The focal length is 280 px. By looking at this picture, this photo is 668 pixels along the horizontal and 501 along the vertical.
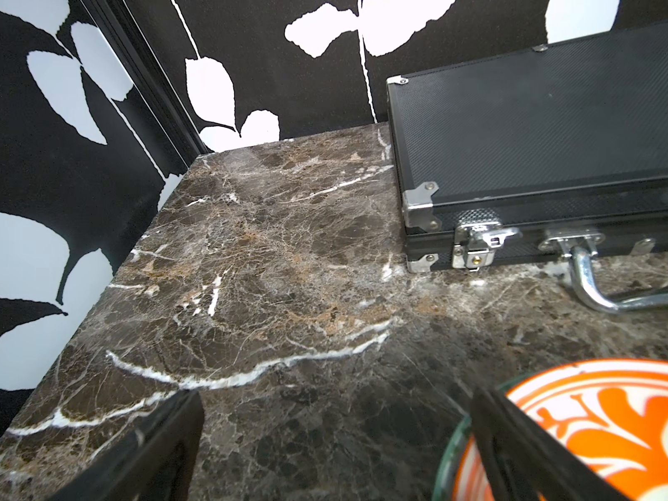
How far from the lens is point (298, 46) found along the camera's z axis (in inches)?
14.18

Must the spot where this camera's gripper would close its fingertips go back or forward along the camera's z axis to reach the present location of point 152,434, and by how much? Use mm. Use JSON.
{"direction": "back", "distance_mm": 22}

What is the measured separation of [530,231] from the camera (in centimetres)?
17.4

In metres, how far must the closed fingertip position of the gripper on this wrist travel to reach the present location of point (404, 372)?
0.09

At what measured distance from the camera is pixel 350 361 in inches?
7.22

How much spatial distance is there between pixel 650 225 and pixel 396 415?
0.18 m

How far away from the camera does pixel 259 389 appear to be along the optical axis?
7.30 inches

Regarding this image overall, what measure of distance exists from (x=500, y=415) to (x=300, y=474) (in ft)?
0.38

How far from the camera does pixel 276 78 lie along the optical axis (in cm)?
39.0

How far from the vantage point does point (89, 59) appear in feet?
1.07

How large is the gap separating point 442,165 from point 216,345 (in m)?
0.20

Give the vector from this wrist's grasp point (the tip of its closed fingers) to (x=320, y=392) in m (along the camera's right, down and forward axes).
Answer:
(-0.009, 0.034, 0.079)

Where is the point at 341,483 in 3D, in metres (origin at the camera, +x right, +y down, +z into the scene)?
(0.004, 0.110, 0.145)

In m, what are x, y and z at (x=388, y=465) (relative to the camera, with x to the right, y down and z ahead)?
(0.028, 0.102, 0.145)

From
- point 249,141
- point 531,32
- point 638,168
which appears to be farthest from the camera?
point 249,141

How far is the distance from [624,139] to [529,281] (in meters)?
0.10

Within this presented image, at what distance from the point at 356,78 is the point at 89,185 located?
13.71 inches

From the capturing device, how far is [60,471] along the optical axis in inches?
7.12

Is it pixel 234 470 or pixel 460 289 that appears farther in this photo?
pixel 460 289

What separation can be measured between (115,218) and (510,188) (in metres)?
0.41

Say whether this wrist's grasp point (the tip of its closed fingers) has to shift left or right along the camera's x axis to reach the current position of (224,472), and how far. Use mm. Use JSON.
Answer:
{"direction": "left", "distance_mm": 61}

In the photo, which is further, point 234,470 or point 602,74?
point 602,74

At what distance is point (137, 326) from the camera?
0.802ft

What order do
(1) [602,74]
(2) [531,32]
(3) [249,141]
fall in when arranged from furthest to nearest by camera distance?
(3) [249,141] > (2) [531,32] > (1) [602,74]

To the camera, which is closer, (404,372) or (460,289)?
(404,372)

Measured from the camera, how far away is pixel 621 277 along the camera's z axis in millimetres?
178

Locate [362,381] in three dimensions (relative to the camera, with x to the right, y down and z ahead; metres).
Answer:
(0.017, 0.075, 0.174)
